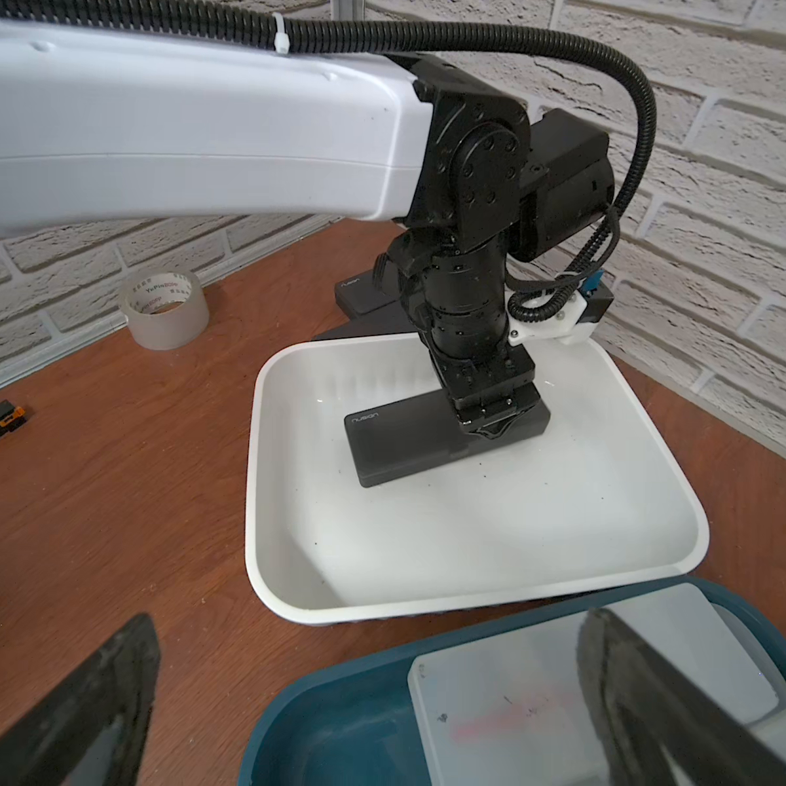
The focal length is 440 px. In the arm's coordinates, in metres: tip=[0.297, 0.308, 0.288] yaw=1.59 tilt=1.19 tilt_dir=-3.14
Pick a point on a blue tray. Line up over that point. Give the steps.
Blue tray: pixel (331, 721)
Spot straight below the gripper: (358, 755)
Gap right in the image ~ -0.019 m
Gap up in the image ~ 0.016 m
Image right, in the arm's axes = (cos(yaw), sin(yaw)) = (cos(1.59), sin(1.59)) = (-0.019, 1.000)
Image up, in the arm's axes = (-sin(yaw), cos(yaw)) = (-1.000, -0.019)
Move = gap right * image right + gap up * image up = -0.019 * (-0.019, 1.000) + 0.016 * (-1.000, -0.019) = (-0.016, -0.019) m
Target = tip + move = (0.297, 0.308) + (-0.016, -0.019) = (0.281, 0.289) m
Distance to move = sqrt((-0.016)**2 + (-0.019)**2) = 0.025 m
Lined up to begin with (within 0.02 m)? 0.025 >= 0.02, so no
